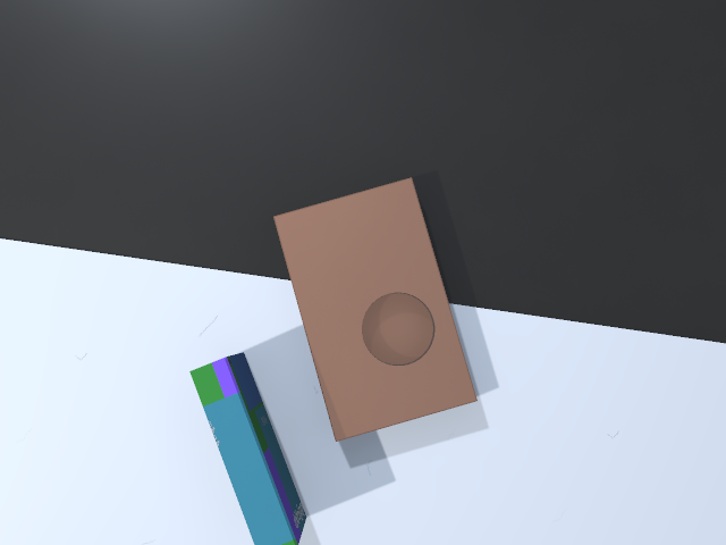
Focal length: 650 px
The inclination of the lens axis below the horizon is 86 degrees.
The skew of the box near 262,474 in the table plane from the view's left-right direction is 68 degrees.
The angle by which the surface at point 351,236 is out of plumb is 90 degrees.
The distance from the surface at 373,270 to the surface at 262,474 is 3 inches.
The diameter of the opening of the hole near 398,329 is 1 inch.
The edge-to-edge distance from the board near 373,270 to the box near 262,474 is 1 inch.
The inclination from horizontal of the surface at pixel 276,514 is 1 degree.
